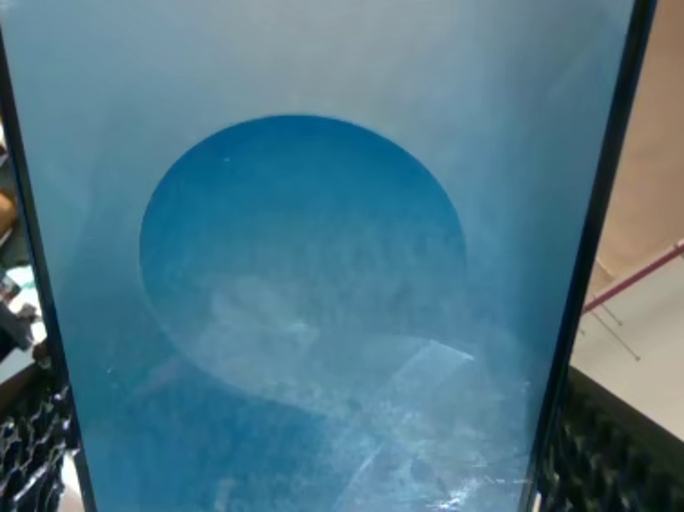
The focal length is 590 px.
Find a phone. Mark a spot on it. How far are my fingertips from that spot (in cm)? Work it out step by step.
Where the fingertips would meet: pixel (300, 395), depth ≈ 9.5 cm
Phone: pixel (315, 47), depth ≈ 6.9 cm
Forward = object depth − fingertip depth = 6.9 − 9.5 = -2.6 cm
Right of the fingertips ≈ 0.2 cm
Down from the fingertips ≈ -5.0 cm
Total distance = √(forward² + right² + down²) = √((-2.6)² + 0.2² + (-5.0)²) = 5.6 cm
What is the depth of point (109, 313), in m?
0.084
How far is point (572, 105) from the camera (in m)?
0.071
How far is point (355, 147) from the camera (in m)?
0.074
